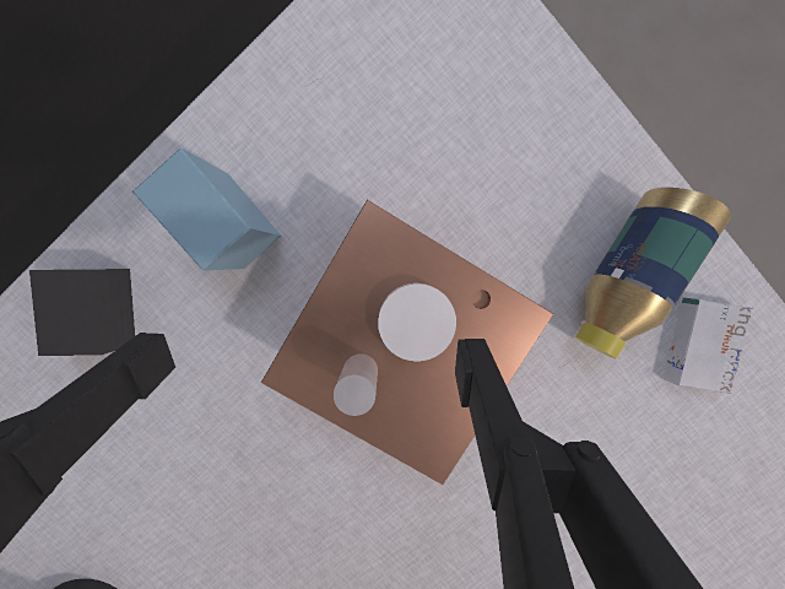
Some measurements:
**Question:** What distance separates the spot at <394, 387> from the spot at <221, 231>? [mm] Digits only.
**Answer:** 142

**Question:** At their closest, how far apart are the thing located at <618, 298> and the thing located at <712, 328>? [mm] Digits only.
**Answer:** 32

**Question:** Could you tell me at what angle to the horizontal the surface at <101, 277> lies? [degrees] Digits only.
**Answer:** 89

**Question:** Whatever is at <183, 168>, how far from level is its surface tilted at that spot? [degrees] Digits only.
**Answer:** 0

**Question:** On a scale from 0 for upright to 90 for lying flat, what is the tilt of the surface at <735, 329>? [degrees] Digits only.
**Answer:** 90

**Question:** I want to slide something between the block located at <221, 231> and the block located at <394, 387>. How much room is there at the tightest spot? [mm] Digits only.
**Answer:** 52

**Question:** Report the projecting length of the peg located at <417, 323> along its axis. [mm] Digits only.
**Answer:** 11

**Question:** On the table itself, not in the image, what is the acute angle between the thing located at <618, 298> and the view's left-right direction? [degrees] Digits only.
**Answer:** 60

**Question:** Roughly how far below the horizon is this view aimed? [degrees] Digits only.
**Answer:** 85

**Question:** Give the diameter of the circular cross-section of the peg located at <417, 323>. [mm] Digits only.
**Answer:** 45

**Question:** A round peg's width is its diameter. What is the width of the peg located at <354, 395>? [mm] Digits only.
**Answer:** 21

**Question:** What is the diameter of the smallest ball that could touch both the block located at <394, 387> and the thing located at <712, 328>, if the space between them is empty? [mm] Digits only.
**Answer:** 134

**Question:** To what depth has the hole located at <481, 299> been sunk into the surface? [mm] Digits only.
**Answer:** 6

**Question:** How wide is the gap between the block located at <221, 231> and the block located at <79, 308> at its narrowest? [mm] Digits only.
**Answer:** 69

